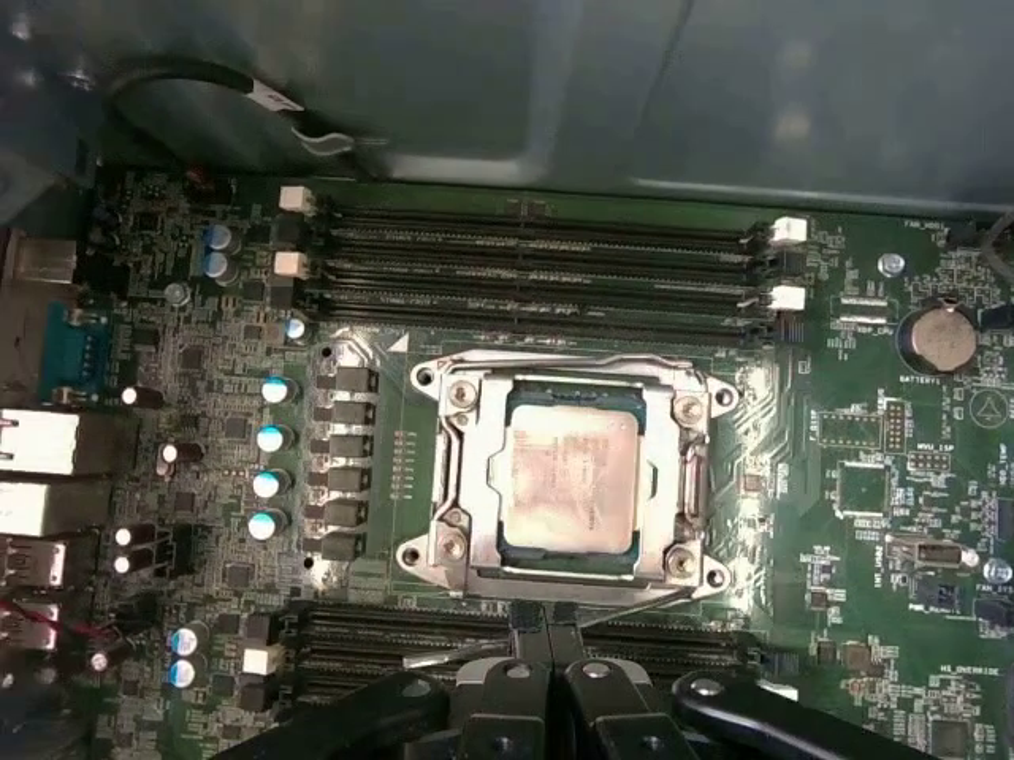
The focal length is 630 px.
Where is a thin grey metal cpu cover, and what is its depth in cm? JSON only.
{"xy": [685, 469], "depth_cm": 19.0}
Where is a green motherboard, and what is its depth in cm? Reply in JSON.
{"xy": [856, 477], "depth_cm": 19.6}
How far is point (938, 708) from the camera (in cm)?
19.1
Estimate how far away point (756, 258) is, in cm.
19.0
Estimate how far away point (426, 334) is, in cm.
19.9
